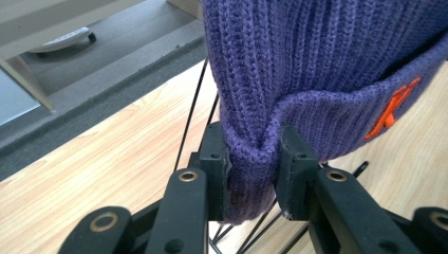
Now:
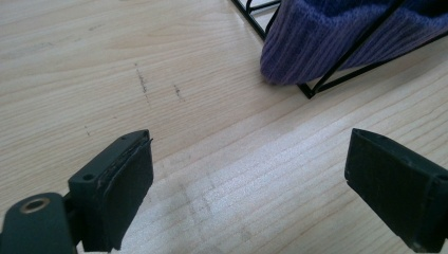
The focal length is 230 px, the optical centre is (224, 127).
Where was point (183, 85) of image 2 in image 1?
out of view
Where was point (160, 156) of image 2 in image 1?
out of view
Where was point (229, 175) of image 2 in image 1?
out of view
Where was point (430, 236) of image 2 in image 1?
on the gripper
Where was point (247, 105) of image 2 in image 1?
out of view
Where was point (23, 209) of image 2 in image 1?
on the gripper
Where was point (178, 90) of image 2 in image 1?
out of view
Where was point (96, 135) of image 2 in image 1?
out of view
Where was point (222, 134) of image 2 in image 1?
out of view
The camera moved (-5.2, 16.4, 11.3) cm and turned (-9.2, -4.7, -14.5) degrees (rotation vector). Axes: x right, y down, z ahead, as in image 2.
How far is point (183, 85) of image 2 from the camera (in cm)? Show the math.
Same point in image 1: out of view, so can't triangulate
Depth ≈ 16.6 cm
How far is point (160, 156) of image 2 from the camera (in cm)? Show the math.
Same point in image 1: out of view, so can't triangulate
Depth ≈ 14.2 cm
